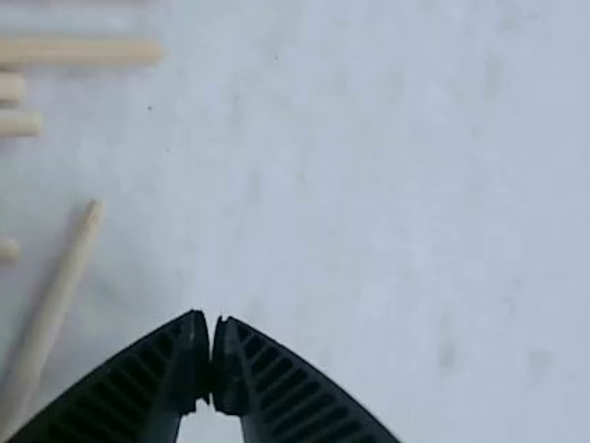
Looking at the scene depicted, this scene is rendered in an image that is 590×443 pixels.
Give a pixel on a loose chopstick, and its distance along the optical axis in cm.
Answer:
(40,338), 14.1 cm

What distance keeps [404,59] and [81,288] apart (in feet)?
0.381

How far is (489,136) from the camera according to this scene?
206 millimetres

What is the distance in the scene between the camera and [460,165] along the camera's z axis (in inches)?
7.89

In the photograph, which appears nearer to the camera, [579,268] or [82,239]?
[82,239]

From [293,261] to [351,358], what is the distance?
3.3 cm

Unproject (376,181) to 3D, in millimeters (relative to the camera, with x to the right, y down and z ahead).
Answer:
(24, -12, 187)

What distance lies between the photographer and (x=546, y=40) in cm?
21.9

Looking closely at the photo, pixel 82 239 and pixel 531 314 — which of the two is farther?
pixel 531 314

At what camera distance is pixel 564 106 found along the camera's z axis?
221 mm

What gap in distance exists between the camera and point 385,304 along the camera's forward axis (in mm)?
184

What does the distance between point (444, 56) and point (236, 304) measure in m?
0.102

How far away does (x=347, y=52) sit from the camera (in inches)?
7.32

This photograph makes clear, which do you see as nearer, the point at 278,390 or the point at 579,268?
the point at 278,390

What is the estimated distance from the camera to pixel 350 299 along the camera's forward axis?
180 mm

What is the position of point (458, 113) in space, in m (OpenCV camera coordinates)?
(0.051, -0.033, 0.202)

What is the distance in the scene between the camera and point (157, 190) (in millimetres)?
158

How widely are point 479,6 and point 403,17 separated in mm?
30
